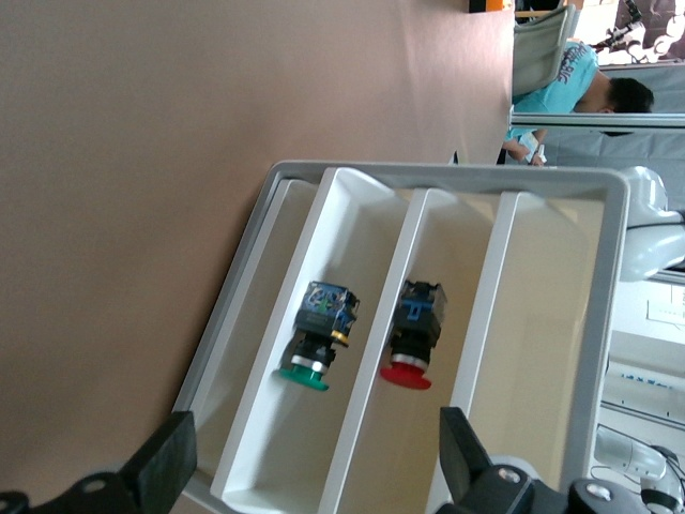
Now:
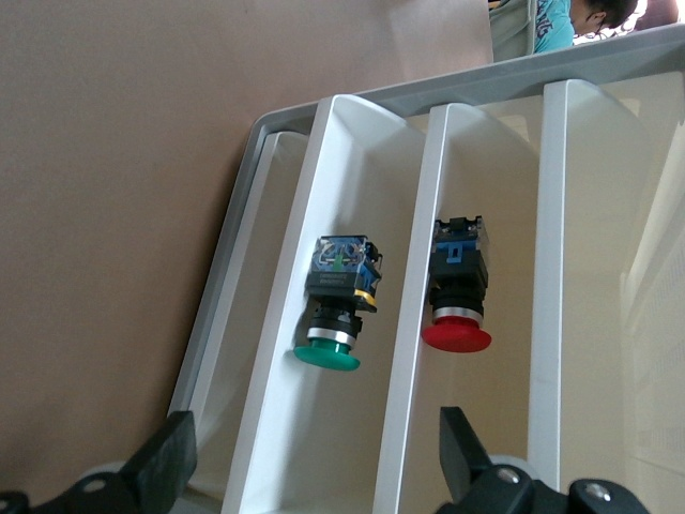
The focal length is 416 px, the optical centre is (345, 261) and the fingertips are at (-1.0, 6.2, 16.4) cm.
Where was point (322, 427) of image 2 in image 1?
[294, 430]
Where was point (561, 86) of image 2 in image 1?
[513, 196]
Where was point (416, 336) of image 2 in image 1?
[373, 375]
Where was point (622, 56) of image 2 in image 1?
[563, 183]
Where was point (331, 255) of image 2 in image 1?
[318, 298]
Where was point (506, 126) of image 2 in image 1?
[474, 209]
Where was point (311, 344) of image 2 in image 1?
[293, 368]
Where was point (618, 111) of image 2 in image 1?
[558, 217]
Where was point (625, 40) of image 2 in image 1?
[566, 172]
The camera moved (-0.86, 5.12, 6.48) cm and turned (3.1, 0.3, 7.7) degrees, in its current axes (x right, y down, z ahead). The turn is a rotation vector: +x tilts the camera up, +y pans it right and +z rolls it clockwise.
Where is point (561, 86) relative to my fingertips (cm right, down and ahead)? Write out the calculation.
In image 1: (513, 196)
Lens distortion: small
Without the rotation = (513, 196) rotated by (-3.1, -0.3, -7.7) degrees = (500, 197)
Disparity in y = 197 - 86 = 111 px
Pixels from centre = 197 - 261 = -64 px
Depth = (focal length * move down - pixels from centre * move ahead) / disparity = (416 * 5.12 - (-64) * 6.48) / 111 = (2129.92 - (-414.72)) / 111 = 2544.64 / 111 = 22.9 cm
Right of the camera ≈ 12.0 cm
Down from the camera ≈ -9.8 cm
From the fingertips = (right, down, depth) - fingertips = (12.0, -9.8, 22.9) - (-1.0, 6.2, 16.4) = (13.0, -16.0, 6.5) cm
Is that point where the fingertips would close? no
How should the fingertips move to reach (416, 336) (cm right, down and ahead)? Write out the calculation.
In image 1: (373, 375)
Lens distortion: small
Without the rotation = (373, 375) rotated by (-3.1, -0.3, -7.7) degrees = (388, 395)
Disparity in y = 395 - 336 = 59 px
Pixels from centre = 395 - 261 = 134 px
Depth = (focal length * move down - pixels from centre * move ahead) / disparity = (416 * 5.12 - 134 * 6.48) / 59 = (2129.92 - 868.32) / 59 = 1261.6 / 59 = 21.4 cm
Right of the camera = (x - centre x) * depth / focal length = (416 - 345) * 21.4 / 416 = 3.7 cm
Down from the camera = (y - centre y) * depth / focal length = (336 - 261) * 21.4 / 416 = 3.9 cm
From the fingertips = (right, down, depth) - fingertips = (3.7, 3.9, 21.4) - (-1.0, 6.2, 16.4) = (4.7, -2.3, 5.0) cm
Is that point where the fingertips would close? no
